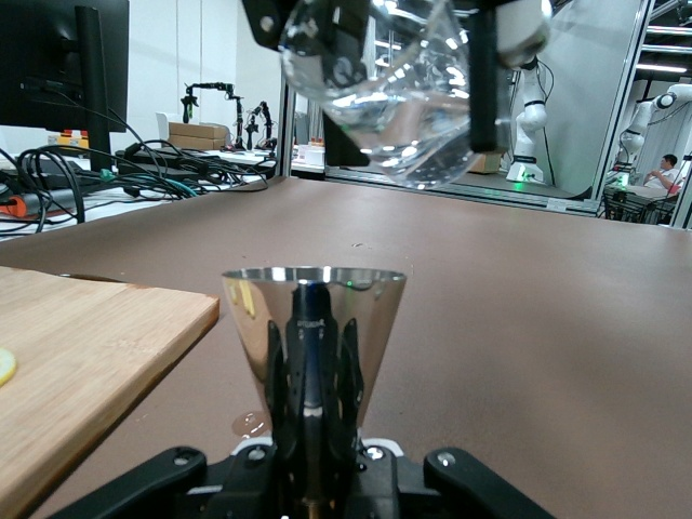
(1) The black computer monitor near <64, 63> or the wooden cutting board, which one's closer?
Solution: the wooden cutting board
